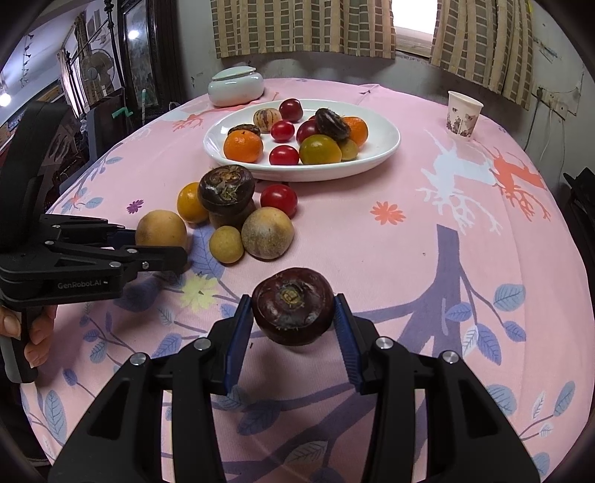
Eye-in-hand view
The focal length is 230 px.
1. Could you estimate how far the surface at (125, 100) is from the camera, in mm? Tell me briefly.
About 1155 mm from the camera.
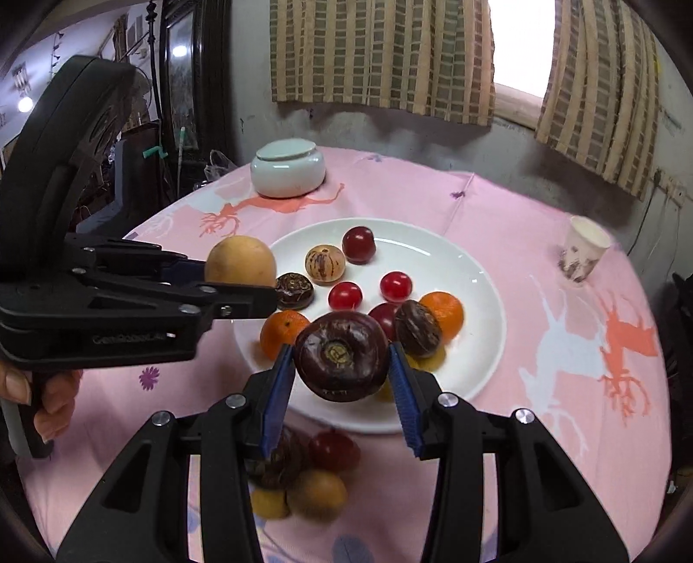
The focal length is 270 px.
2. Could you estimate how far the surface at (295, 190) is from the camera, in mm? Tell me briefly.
About 432 mm from the camera.
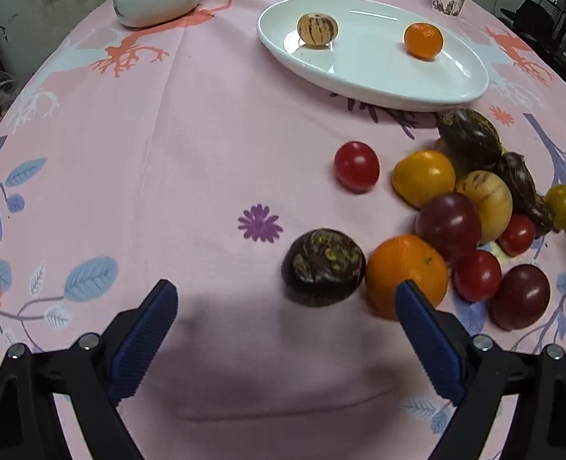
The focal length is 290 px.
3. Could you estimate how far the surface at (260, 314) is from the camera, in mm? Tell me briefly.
About 148 mm from the camera.
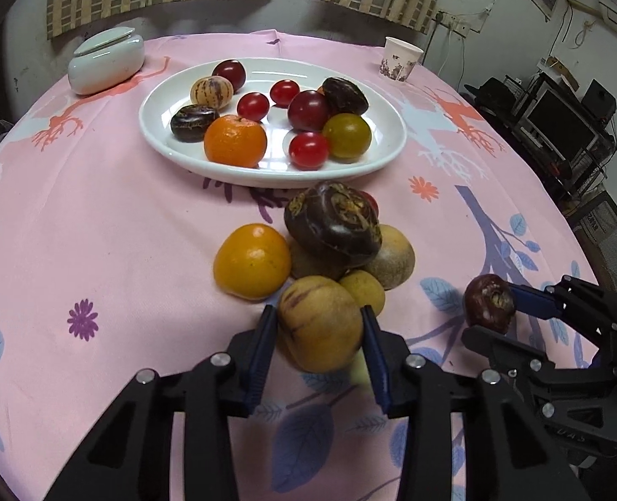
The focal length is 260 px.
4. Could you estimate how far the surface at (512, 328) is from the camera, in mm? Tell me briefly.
About 160 mm from the camera.
